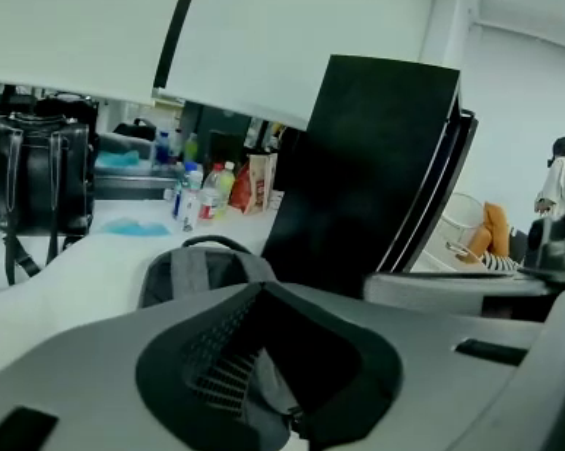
<question>Kindly provide the distance between point (231, 12) and the tall black panel located at (370, 158). I need it in millimetres. Leave out the unit.</question>
<answer>589</answer>
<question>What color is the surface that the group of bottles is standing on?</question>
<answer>White</answer>
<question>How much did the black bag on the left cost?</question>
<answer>The photo doesn't show what the bag cost.</answer>
<question>Let me know the depth of point (259, 25). I need it in millimetres. Leave out the unit.</question>
<answer>515</answer>
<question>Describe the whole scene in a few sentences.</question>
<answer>The view looks past a grey and black device in the foreground toward a white surface in an indoor space. A black bag is on the left, several bottles stand near the middle with a grey and black bag in front of them, and a large black panel leans at an angle. On the right, some tan and striped items sit near a pale wall.</answer>
<question>How far does point (247, 219) lie from the point of view of this shot (millimetres)? Leave out the unit.</question>
<answer>900</answer>
<question>Between the backpack located at (203, 263) and the tall black panel located at (370, 158), which is at greater depth?</question>
<answer>tall black panel</answer>
